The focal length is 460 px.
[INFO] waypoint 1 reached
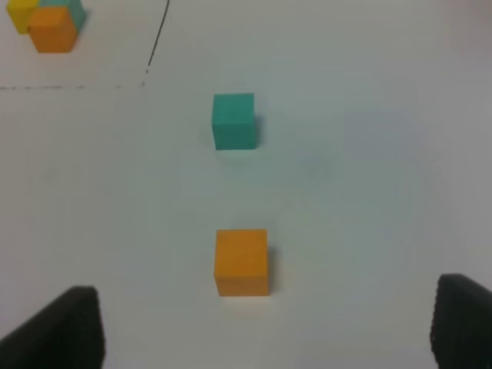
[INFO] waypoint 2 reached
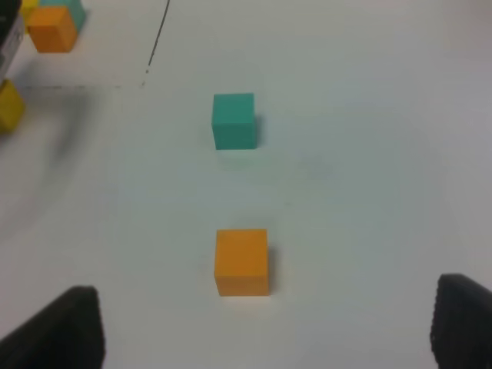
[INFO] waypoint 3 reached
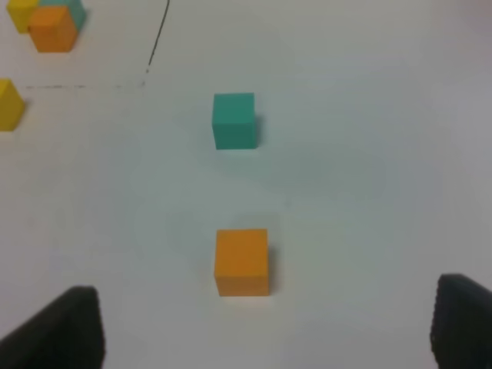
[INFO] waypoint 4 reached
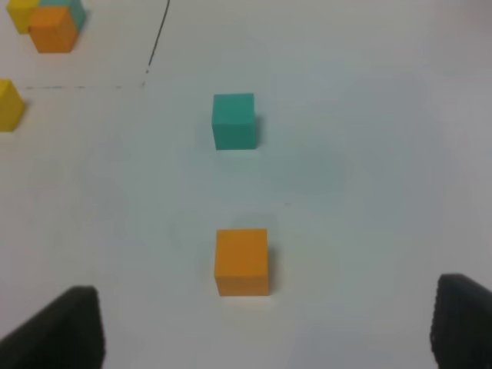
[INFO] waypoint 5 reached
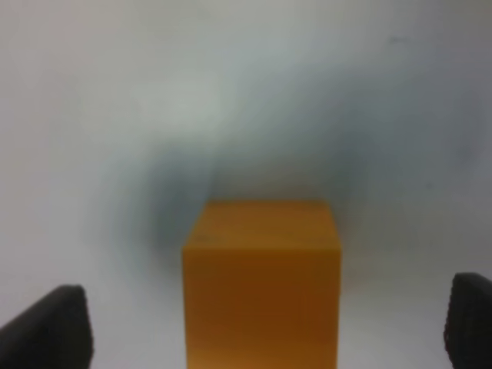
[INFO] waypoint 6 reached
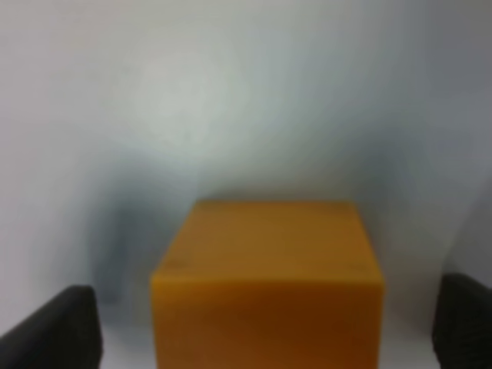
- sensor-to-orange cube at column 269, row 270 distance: 8.5 centimeters
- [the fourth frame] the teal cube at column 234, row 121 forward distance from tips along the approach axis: 33.3 centimeters
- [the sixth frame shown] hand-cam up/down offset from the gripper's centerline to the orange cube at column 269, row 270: 2.7 centimeters up
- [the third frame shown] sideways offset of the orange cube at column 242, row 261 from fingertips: 0.5 centimeters to the left
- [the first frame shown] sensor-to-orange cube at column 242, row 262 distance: 34.8 centimeters
